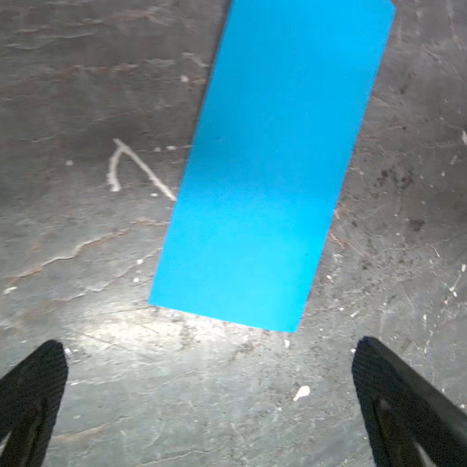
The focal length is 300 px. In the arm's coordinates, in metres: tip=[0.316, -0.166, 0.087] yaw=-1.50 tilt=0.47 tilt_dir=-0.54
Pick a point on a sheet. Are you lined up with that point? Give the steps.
Sheet: pixel (273, 143)
Going straight down, the gripper lands at: (168, 274)
Gap right in the image ≈ 0.061 m
Gap up in the image ≈ 0.069 m
Image right, in the arm's axes = (cos(yaw), sin(yaw)) = (cos(-1.50), sin(-1.50)) = (0.071, -0.997)
Image up, in the arm's axes = (-sin(yaw), cos(yaw)) = (0.997, 0.071)
Move = gap right × image right + gap up × image up = 0.061 × (0.071, -0.997) + 0.069 × (0.997, 0.071) = (0.073, -0.056) m
Target = tip + move = (0.316, -0.166) + (0.073, -0.056) = (0.389, -0.222) m
Length of the move = √(0.073² + (-0.056)²) = 0.092 m
Lined up (within 0.02 m)? 0.092 ≥ 0.02, so no
